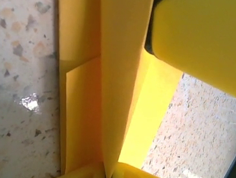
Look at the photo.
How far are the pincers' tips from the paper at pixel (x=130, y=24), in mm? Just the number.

56

